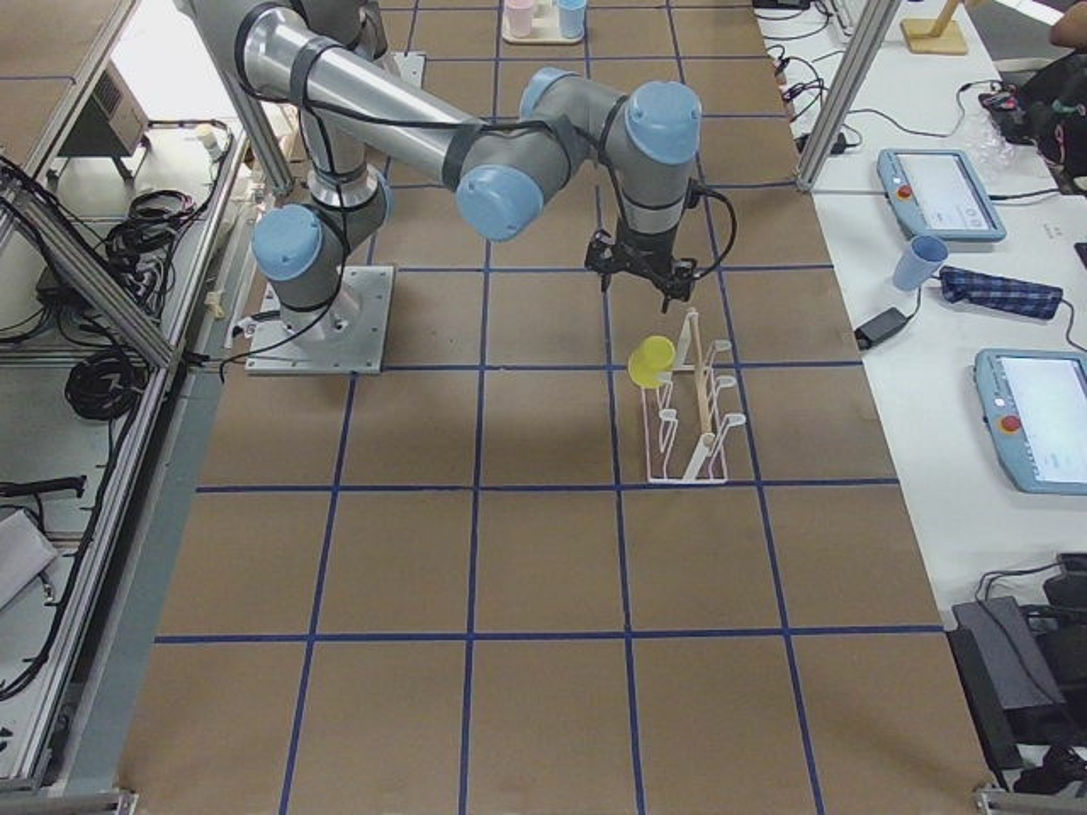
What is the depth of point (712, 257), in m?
1.31
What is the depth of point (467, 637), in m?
0.94
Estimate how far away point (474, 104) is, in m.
1.57
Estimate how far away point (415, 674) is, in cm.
92.0
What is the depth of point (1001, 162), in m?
1.55
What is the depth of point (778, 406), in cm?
113.6
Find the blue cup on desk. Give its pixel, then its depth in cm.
(921, 257), 129.8 cm
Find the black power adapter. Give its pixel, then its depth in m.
(887, 321), 1.296 m
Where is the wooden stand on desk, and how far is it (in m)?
(940, 36), 1.795 m
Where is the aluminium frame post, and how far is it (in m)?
(827, 133), 1.273 m
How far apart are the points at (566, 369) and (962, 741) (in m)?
0.82
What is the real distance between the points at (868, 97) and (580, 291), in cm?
108.3
